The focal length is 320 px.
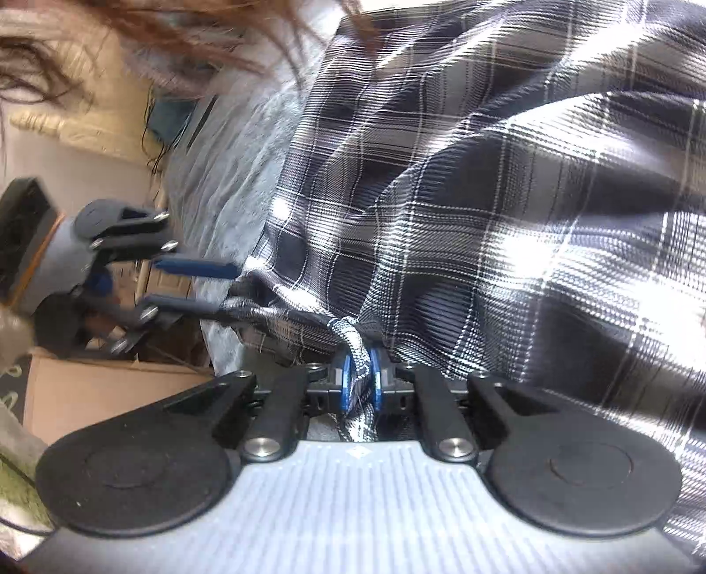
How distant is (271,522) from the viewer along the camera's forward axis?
0.04m

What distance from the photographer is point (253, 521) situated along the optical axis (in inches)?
1.60

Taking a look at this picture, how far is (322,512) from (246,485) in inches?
0.60

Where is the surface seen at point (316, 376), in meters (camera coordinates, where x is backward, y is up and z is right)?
(-0.096, -0.030, -0.012)

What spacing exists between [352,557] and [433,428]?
3.6 centimetres

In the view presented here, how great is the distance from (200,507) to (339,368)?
6.7cm

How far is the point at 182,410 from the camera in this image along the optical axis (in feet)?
0.23

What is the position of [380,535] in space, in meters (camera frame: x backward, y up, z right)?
(-0.039, -0.039, 0.004)

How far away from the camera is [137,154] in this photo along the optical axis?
1026 mm

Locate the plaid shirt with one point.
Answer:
[486,199]

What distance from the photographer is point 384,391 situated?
3.57 inches

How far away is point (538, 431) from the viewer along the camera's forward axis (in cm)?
5.8

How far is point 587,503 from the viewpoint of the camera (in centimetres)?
3.6

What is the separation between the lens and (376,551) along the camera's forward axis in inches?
1.42

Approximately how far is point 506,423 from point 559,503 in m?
0.03
